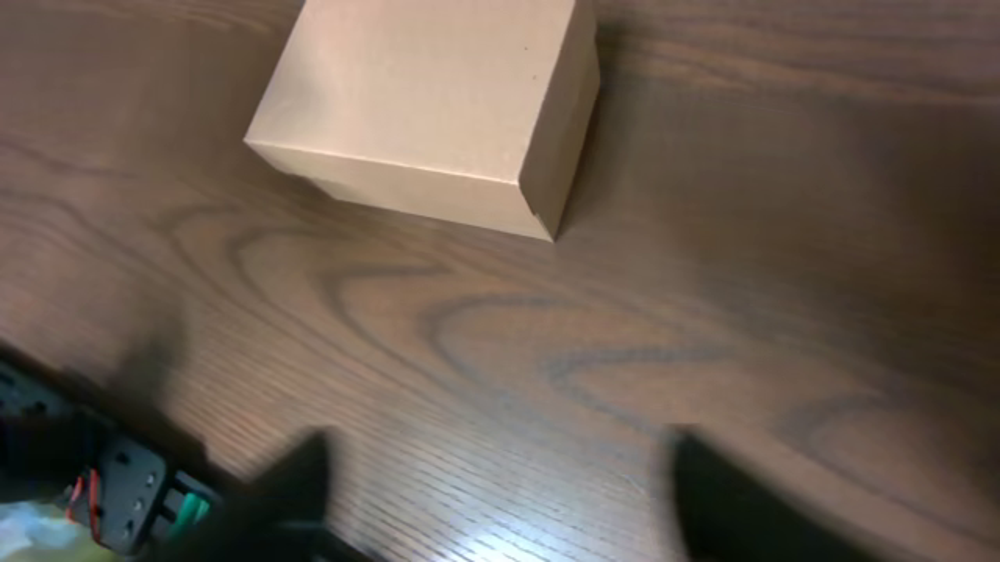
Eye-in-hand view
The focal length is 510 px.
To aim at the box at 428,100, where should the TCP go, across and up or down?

4.0 cm to the left, 4.3 cm up

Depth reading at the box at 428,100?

29.3 cm

